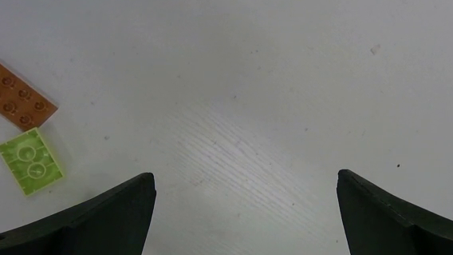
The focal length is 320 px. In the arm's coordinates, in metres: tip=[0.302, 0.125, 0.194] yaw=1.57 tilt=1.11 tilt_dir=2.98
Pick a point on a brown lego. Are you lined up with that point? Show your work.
Brown lego: at (24, 106)
Spot straight below the gripper: (199, 192)
Gap right in the image ~ -0.152 m
Gap up in the image ~ 0.071 m
Image right, in the arm's axes = (cos(yaw), sin(yaw)) = (cos(1.57), sin(1.57)) = (0.001, 1.000)
Image up, in the arm's axes = (-sin(yaw), cos(yaw)) = (-1.000, 0.001)
Move = gap right * image right + gap up * image up = -0.152 * (0.001, 1.000) + 0.071 * (-1.000, 0.001) = (-0.071, -0.152) m
New position = tip + move = (0.302, 0.125) + (-0.071, -0.152) = (0.231, -0.027) m
Distance to move = sqrt((-0.071)**2 + (-0.152)**2) = 0.168 m
Lined up (within 0.02 m)? 0.168 >= 0.02, so no
